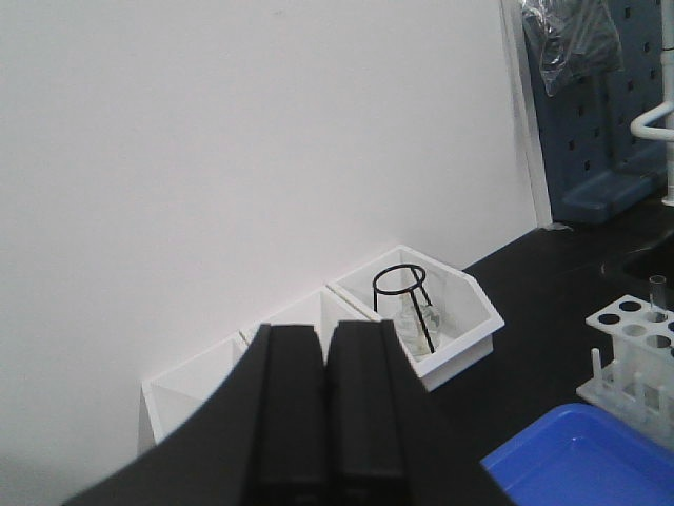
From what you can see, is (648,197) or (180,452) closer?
(180,452)

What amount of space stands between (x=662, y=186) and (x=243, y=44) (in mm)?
832

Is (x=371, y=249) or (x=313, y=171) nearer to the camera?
(x=313, y=171)

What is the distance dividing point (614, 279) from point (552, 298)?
100mm

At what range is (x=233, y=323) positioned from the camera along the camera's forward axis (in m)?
0.806

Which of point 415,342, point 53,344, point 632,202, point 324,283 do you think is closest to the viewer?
point 53,344

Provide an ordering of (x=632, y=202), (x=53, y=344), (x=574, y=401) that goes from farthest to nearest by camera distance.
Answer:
(x=632, y=202), (x=53, y=344), (x=574, y=401)

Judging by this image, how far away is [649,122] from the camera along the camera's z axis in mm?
872

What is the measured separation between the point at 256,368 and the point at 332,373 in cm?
1.4

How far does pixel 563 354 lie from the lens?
715 millimetres

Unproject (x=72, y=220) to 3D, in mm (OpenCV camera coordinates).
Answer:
(-324, -12, 671)

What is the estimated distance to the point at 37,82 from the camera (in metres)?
0.621

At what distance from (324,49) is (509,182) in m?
0.452

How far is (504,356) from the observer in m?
0.745

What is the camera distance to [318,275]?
85.5 centimetres

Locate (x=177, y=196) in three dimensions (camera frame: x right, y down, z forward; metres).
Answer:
(-0.205, -0.046, 0.724)

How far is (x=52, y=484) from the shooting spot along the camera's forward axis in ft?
2.418

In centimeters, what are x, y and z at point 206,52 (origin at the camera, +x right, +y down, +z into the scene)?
(-15.7, -23.8, 69.8)

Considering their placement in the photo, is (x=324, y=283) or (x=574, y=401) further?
(x=324, y=283)

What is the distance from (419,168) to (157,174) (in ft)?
1.424

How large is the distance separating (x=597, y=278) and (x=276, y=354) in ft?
2.844

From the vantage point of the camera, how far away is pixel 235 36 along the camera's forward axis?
2.329 feet

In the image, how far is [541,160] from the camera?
0.996m
